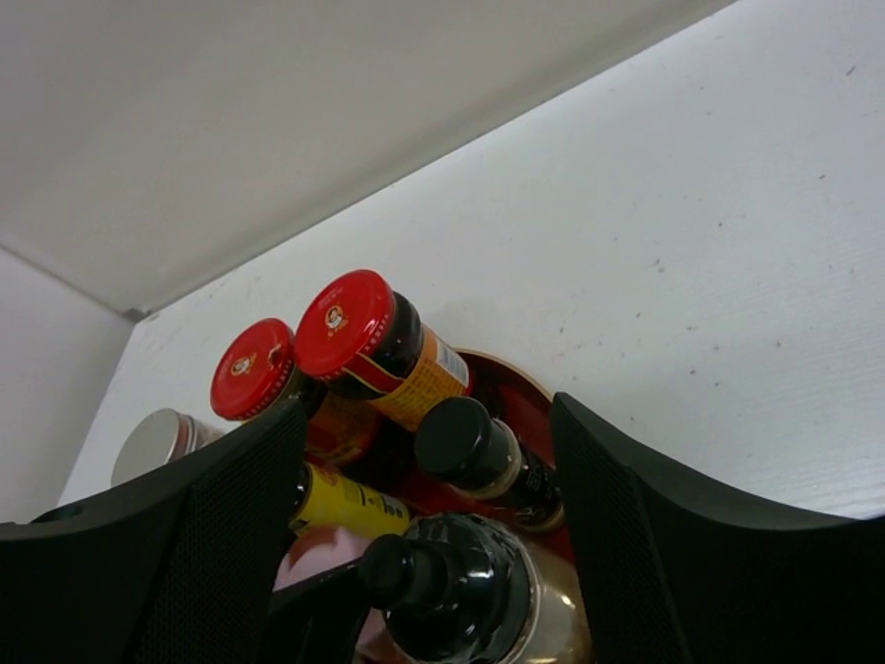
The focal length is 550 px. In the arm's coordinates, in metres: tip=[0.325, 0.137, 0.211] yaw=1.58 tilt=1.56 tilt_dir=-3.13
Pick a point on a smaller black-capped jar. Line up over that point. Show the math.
Smaller black-capped jar: pixel (468, 450)
Where the gripper would land: (651, 573)
Offset right in the image ≈ -0.037 m
Offset up in the image ≈ 0.033 m
Image right, in the arm's axes = (cos(yaw), sin(yaw)) = (cos(1.58), sin(1.58)) = (-0.009, 1.000)
Image up, in the arm's axes = (-sin(yaw), cos(yaw)) = (-1.000, -0.009)
Move = offset right × image right + offset up × image up = -0.037 × (-0.009, 1.000) + 0.033 × (-1.000, -0.009) = (-0.033, -0.037) m
Goal = tip + move = (0.325, 0.137) + (-0.033, -0.037) = (0.292, 0.100) m
Length of the move = √((-0.033)² + (-0.037)²) = 0.050 m
Already lined up (within 0.02 m)? 0.050 ≥ 0.02, so no
